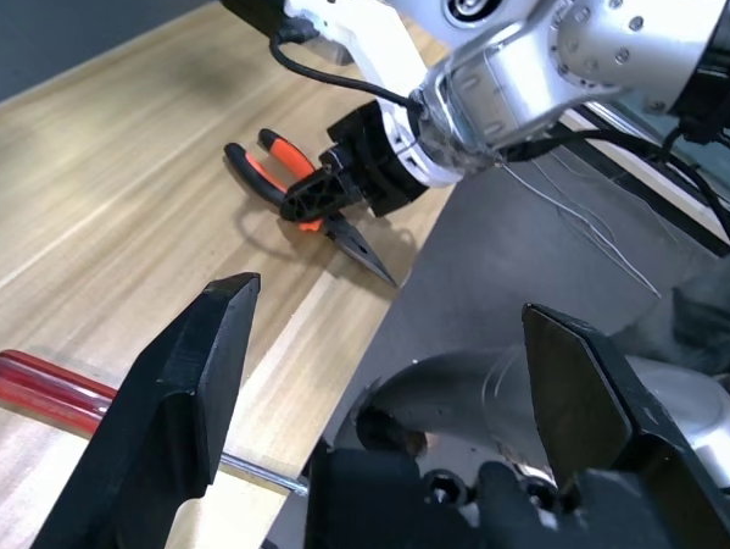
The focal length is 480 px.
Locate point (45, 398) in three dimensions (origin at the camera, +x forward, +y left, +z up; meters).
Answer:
(0.228, 0.153, -0.059)

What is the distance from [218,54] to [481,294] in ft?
3.183

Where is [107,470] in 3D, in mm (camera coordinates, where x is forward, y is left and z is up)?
(64, 35, -27)

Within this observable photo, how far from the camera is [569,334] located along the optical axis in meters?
0.103

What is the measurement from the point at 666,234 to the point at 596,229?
364mm

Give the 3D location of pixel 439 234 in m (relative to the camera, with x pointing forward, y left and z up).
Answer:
(1.314, -0.198, 0.108)

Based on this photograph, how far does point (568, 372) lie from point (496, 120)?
0.596 ft

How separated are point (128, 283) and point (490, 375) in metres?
0.308

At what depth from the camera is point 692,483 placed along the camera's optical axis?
2.84 inches

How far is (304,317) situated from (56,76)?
0.244 meters

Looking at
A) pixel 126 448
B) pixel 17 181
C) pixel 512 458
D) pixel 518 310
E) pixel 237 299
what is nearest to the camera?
pixel 126 448

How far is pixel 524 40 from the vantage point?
0.775 feet

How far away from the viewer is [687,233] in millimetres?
1850

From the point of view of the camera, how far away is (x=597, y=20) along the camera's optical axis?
0.218m

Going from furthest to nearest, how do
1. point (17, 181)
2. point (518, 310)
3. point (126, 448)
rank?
1. point (518, 310)
2. point (17, 181)
3. point (126, 448)

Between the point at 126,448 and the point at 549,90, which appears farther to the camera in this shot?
the point at 549,90

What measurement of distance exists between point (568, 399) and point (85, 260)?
0.276m

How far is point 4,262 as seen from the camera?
0.263 metres

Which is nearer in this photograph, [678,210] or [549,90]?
[549,90]

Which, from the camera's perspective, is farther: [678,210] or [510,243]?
[678,210]

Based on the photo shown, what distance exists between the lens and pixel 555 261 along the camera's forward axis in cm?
146.3

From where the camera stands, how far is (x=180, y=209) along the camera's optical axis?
1.060ft

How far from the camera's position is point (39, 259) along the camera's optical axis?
0.889 ft
